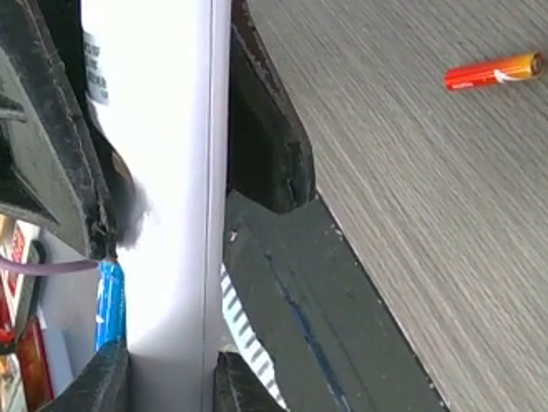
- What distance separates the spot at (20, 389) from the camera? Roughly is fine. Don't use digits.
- twenty-nine inches
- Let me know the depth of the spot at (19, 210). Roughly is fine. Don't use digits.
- six inches
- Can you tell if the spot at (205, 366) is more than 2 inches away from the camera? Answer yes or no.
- yes
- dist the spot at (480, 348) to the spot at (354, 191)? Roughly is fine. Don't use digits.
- four inches
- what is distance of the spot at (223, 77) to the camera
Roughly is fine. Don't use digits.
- four inches
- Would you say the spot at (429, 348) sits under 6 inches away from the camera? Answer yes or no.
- no
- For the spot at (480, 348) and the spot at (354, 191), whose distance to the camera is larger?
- the spot at (354, 191)
